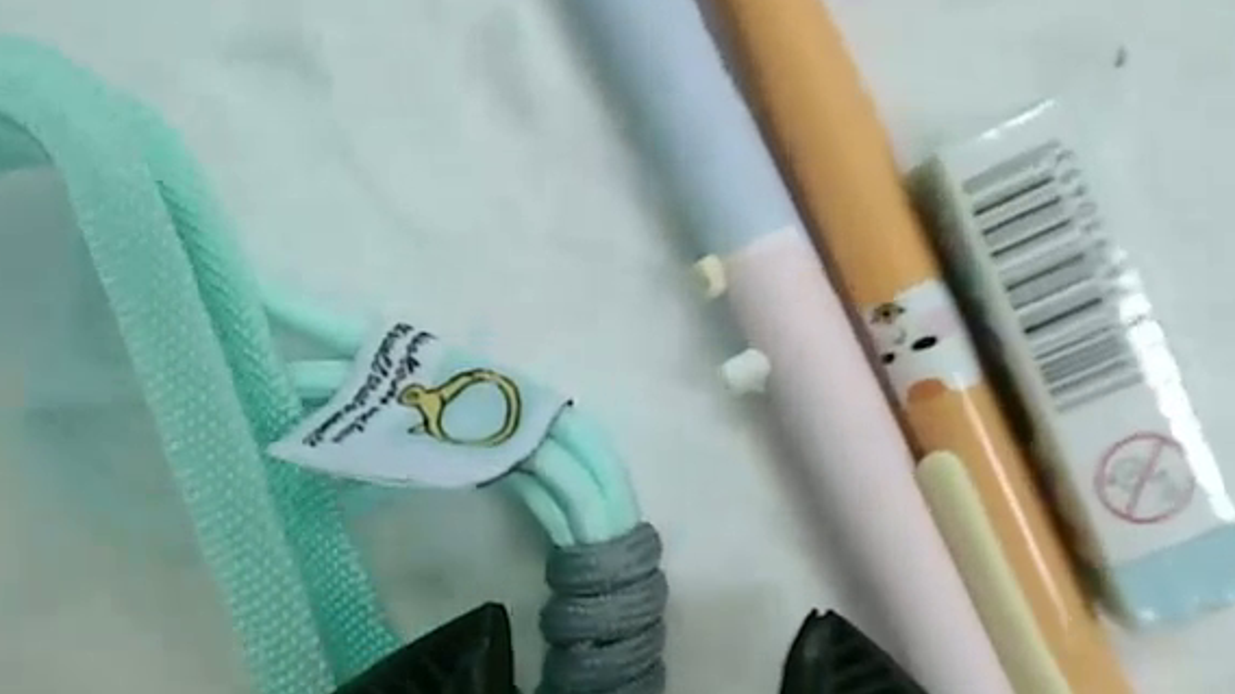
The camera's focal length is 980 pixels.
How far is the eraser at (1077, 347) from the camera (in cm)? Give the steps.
Physical span: about 6.3 cm
Endpoints: (984, 131), (1193, 617)
Span in the image = sqrt((1193 - 984)^2 + (617 - 131)^2) = 529 px
Depth = focal length * physical span / span in the image = 980 * 6.3 / 529 = 11.7 cm
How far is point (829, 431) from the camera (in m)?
0.129
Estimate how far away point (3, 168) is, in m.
0.148
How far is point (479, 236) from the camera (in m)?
0.142
